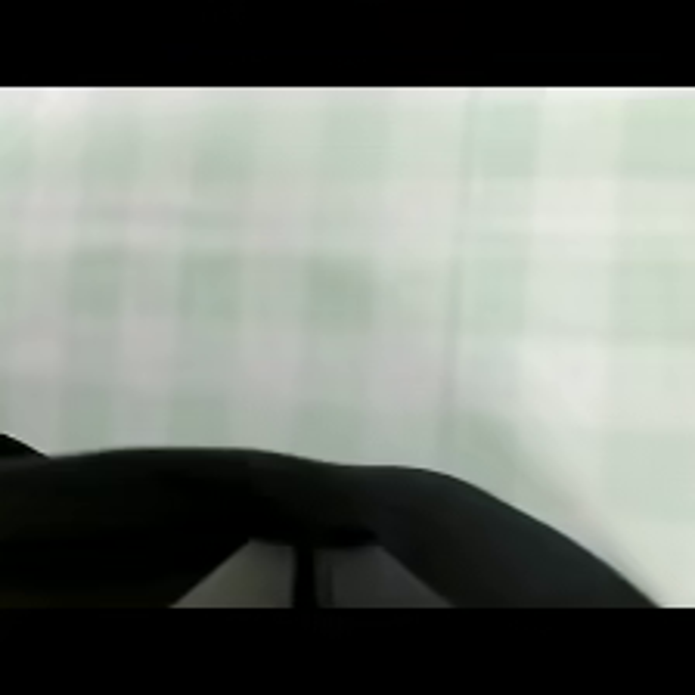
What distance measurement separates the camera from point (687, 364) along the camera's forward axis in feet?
1.07

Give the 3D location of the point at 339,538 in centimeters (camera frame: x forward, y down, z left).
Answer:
(16.8, 3.6, -0.9)

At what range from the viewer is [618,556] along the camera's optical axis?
1.077 ft

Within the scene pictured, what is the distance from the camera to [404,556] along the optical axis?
1.111ft

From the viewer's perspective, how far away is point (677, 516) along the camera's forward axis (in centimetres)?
32.4

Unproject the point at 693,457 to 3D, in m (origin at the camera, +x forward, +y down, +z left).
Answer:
(0.325, 0.033, -0.178)

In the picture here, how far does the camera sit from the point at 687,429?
12.80 inches

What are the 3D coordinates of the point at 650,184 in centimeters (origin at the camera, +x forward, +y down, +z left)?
(33.7, -9.5, -16.4)

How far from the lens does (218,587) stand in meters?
0.14

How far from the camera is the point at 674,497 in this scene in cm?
32.5

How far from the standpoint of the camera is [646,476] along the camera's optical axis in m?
0.33

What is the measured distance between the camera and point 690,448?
325mm
